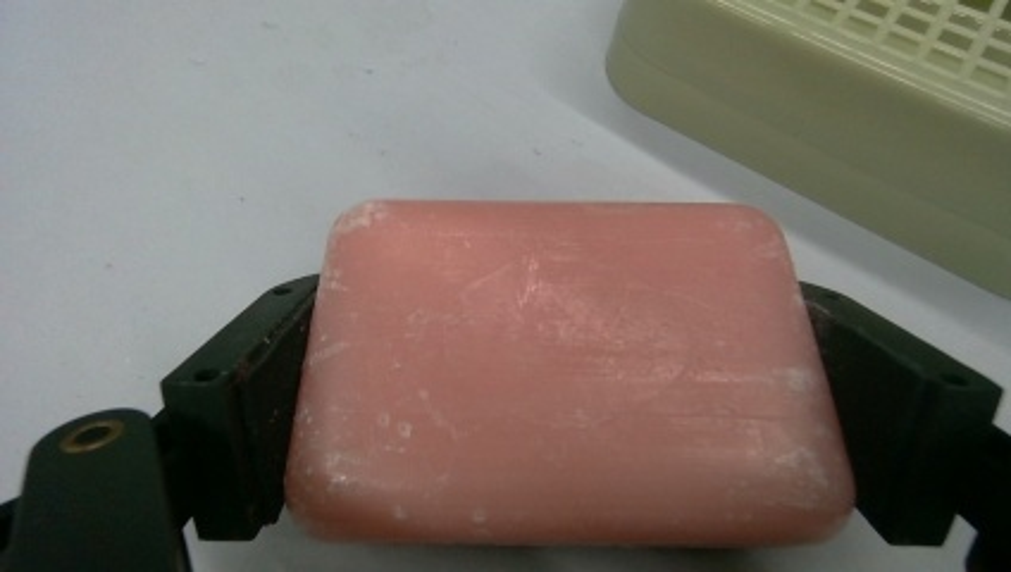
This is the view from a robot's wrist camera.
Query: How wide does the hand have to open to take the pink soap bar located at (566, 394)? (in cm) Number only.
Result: 4.9
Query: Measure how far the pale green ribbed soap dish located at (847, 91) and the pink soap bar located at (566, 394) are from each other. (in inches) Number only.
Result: 3.3
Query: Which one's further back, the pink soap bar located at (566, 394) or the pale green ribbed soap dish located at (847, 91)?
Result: pale green ribbed soap dish
